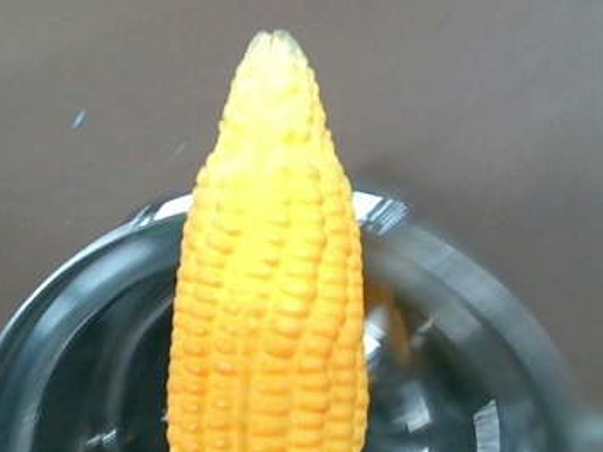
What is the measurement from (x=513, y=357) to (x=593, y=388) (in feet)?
0.487

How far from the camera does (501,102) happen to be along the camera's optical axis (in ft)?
1.134

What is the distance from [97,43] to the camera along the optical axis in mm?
376

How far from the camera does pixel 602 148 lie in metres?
0.339

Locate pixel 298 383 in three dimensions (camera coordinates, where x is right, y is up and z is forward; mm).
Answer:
(-1, -33, 135)

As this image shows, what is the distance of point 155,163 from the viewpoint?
372 mm

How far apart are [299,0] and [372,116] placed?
0.073 meters

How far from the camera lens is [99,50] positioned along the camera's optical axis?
0.376m

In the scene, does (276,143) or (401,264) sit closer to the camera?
(276,143)

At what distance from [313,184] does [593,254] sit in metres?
0.251

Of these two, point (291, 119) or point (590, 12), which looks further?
point (590, 12)

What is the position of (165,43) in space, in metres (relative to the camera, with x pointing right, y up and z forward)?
(-0.075, 0.100, 0.370)

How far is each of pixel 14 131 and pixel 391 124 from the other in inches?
8.47

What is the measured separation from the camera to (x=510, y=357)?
0.737 ft

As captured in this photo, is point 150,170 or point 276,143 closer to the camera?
point 276,143

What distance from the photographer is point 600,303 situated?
34.0cm

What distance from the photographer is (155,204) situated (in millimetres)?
372
